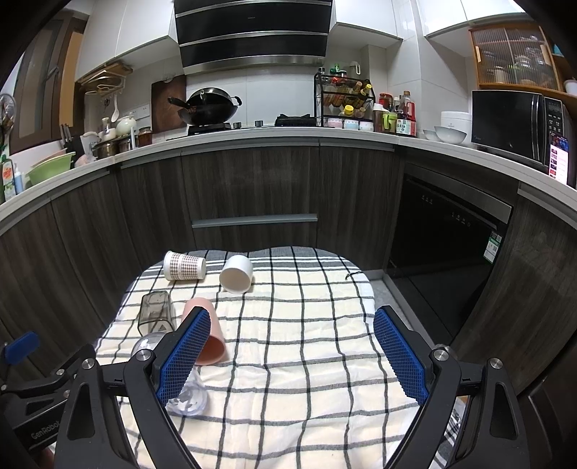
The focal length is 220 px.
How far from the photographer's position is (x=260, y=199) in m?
0.95

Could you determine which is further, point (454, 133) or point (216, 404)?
point (454, 133)

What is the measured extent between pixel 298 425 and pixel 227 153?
0.92m

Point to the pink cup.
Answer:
[213, 342]

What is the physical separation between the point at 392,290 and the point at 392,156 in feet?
2.26

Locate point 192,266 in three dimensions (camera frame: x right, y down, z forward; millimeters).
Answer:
(-230, 43, 475)

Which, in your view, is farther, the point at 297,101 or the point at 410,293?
the point at 297,101

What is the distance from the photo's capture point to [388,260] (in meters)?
1.13

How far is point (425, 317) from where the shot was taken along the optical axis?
78.6 cm

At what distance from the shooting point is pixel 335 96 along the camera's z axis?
1085mm

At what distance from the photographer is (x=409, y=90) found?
874 mm

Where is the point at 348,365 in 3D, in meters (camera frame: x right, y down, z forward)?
(0.088, 0.182, 0.303)

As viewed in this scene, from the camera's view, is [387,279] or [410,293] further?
[387,279]

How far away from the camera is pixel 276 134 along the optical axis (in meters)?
0.80

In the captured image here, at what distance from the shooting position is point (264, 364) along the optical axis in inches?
12.22

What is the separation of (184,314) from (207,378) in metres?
0.11

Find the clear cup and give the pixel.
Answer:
(190, 397)

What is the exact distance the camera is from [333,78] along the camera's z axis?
0.98 meters

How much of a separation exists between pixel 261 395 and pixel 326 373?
0.337 feet
